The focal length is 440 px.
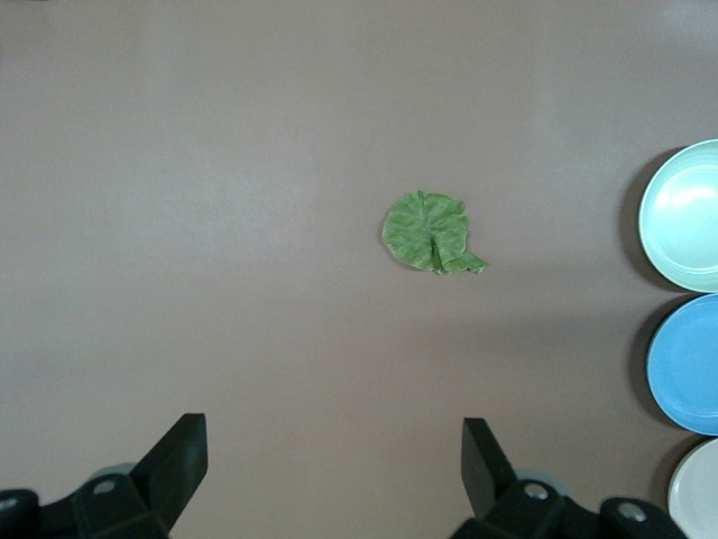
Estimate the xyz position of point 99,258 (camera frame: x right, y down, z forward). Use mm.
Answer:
(-374, -22, 613)

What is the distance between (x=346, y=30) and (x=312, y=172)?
7.50 inches

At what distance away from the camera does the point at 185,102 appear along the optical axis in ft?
1.929

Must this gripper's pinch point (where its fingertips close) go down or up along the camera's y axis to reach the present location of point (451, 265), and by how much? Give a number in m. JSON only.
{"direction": "up", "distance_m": 0.074}

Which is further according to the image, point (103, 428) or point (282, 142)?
point (103, 428)

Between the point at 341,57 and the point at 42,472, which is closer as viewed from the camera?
the point at 341,57

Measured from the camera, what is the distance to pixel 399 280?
60.5 centimetres

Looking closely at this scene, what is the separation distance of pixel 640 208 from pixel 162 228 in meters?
0.653

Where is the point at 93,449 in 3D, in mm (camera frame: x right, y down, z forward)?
(-401, 261, 642)

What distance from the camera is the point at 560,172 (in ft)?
1.917

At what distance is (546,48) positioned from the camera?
568mm

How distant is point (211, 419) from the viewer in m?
0.632

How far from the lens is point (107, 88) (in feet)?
1.931

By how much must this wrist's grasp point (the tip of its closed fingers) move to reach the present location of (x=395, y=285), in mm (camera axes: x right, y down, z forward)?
(56, -46, 442)

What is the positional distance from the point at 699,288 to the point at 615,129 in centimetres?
23.7

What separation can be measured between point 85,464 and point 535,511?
746mm

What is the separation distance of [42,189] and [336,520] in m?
0.636

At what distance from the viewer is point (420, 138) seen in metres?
0.585

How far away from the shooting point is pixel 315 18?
1.878 ft

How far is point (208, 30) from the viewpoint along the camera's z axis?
57.8 cm

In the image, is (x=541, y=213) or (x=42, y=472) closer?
(x=541, y=213)

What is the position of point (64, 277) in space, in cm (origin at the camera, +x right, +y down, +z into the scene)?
(-42.7, 0.5, 61.7)

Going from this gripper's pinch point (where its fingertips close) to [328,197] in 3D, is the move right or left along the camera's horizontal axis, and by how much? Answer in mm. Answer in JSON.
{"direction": "left", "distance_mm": 37}

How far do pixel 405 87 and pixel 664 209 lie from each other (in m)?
0.383

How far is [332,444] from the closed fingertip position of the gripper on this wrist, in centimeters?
50.2
